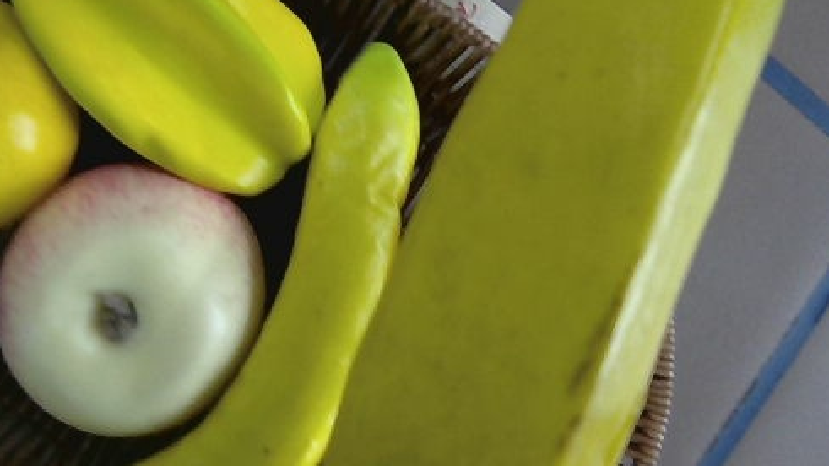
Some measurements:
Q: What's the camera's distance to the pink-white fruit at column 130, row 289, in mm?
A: Roughly 211 mm from the viewpoint.
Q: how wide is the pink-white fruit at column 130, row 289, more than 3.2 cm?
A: yep
